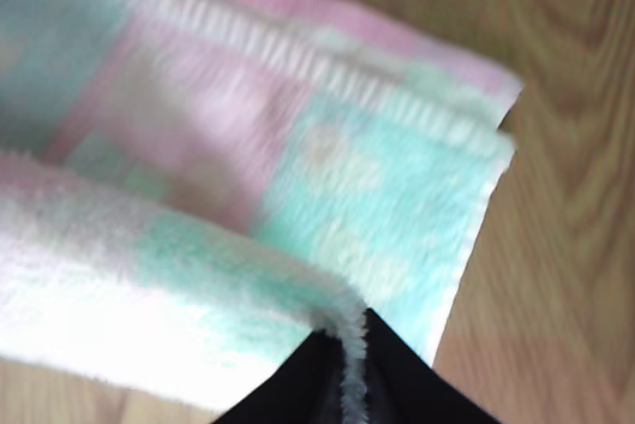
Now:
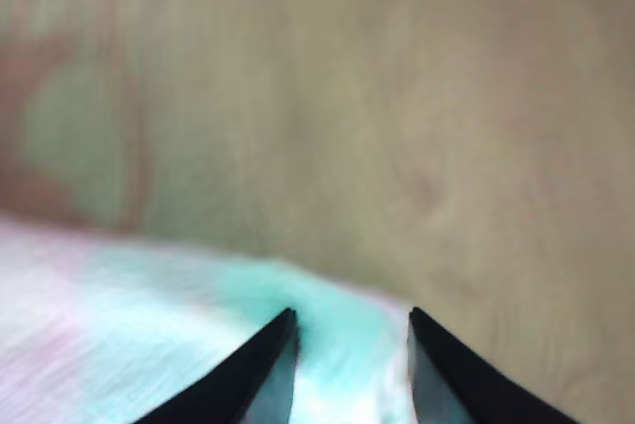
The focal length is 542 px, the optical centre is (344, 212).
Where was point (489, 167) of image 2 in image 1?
out of view
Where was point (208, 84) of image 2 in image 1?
out of view
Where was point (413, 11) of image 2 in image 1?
out of view
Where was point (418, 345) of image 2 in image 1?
on the gripper
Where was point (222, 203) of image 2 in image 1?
out of view
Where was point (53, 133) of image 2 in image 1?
out of view
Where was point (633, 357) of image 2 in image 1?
out of view
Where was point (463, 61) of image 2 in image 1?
out of view
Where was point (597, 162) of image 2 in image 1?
out of view
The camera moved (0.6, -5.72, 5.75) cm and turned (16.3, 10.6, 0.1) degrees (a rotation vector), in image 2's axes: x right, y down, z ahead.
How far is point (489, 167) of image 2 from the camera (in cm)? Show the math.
In image 1: out of view, so can't triangulate
Estimated depth ~ 21.3 cm
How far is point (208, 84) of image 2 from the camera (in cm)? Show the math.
In image 1: out of view, so can't triangulate
Estimated depth ~ 19.9 cm
